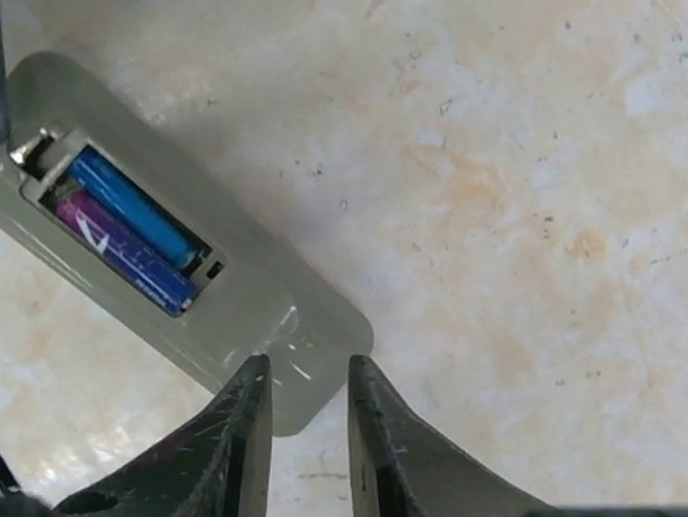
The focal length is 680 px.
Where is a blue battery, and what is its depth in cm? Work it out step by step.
Location: (95, 173)
Edge pixels: (78, 157), (190, 263)
Size in the image = √((190 - 78)² + (263 - 157)²) = 154 px
Actual size ≈ 4.2 cm
Distance from the camera = focal length · actual size / size in the image = 680 · 4.2 / 154 = 18.5 cm
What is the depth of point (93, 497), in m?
0.07
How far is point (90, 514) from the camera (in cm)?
6.7
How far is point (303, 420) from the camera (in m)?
0.21
